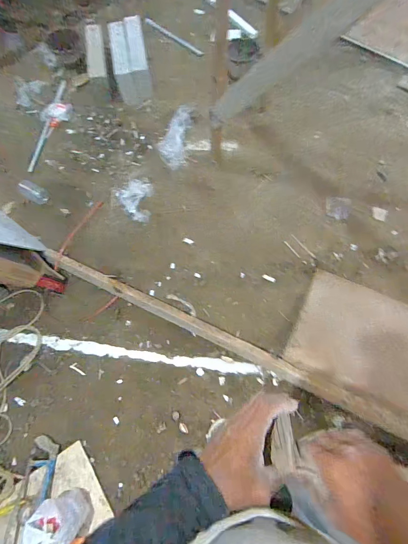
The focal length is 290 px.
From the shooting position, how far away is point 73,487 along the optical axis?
1122mm

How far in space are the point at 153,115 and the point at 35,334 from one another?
1653 mm

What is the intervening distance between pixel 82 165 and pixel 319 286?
1.529 metres

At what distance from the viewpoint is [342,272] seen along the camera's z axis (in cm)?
147.9

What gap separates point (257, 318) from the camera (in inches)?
55.74

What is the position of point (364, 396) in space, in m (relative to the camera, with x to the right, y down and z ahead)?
(0.638, 0.498, 1.173)

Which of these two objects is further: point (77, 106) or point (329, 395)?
point (77, 106)

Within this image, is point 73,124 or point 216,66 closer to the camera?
point 73,124

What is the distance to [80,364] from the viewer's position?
134.2 cm

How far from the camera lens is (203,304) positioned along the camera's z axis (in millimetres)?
1429

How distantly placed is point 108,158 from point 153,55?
96.4 centimetres

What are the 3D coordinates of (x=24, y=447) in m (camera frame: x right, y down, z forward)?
(-0.733, 0.716, 1.199)

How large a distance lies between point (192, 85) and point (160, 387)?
83.39 inches

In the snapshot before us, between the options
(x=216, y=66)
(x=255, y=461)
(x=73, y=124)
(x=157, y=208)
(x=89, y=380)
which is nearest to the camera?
(x=255, y=461)

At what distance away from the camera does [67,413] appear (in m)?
1.263

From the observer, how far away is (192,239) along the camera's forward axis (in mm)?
1541

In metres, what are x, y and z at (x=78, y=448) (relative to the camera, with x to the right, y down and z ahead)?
(-0.509, 0.714, 1.191)

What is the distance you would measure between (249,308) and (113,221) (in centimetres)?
87.1

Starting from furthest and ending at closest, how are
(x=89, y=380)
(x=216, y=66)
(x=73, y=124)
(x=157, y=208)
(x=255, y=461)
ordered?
(x=216, y=66) > (x=73, y=124) > (x=157, y=208) > (x=89, y=380) > (x=255, y=461)

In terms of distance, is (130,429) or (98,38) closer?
(130,429)

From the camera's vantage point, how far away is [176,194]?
1.718 m

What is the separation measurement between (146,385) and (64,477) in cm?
44.0

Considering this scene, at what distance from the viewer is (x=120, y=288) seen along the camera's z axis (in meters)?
1.388
